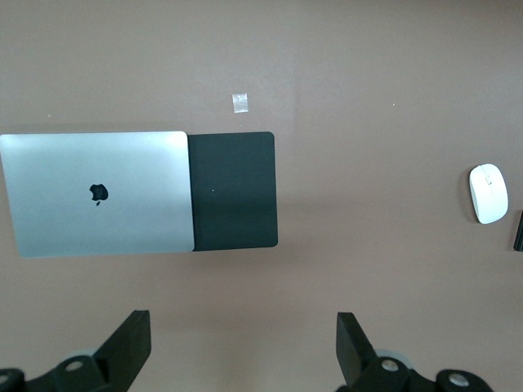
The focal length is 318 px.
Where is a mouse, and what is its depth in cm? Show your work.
Position in the image: (489, 192)
Edge pixels: (481, 164), (496, 221)
Span in pixels = √((496 - 481)² + (221 - 164)²) = 59 px
Physical span ≈ 11.3 cm
Depth = focal length · physical span / span in pixels = 318 · 11.3 / 59 = 60.9 cm
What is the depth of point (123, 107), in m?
0.522
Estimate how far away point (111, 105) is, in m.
0.520
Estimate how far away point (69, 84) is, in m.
0.510
